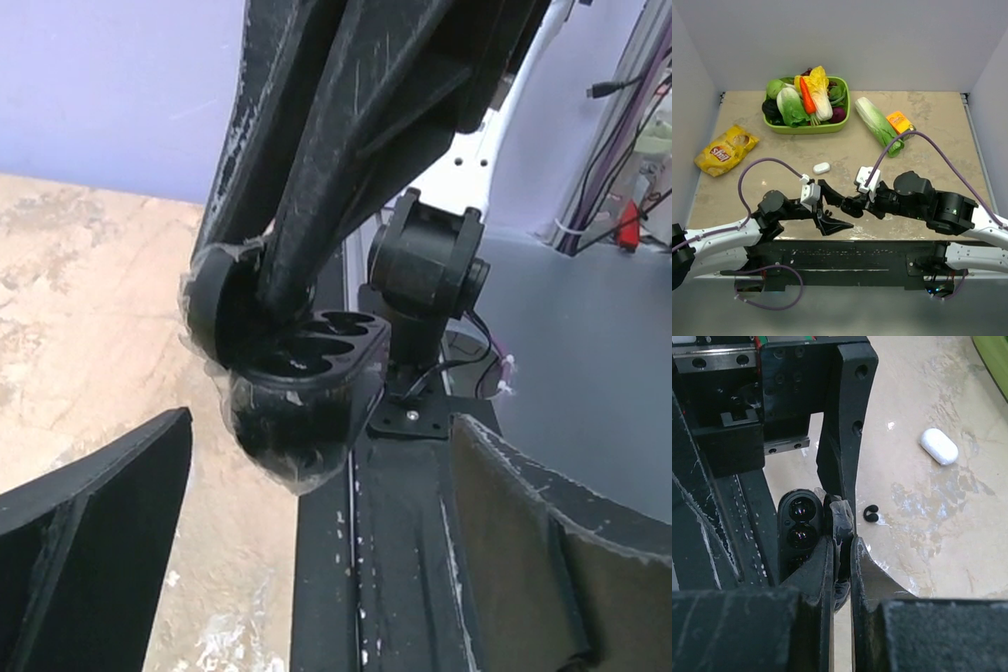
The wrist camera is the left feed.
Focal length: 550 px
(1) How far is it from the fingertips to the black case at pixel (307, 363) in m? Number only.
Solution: 0.046
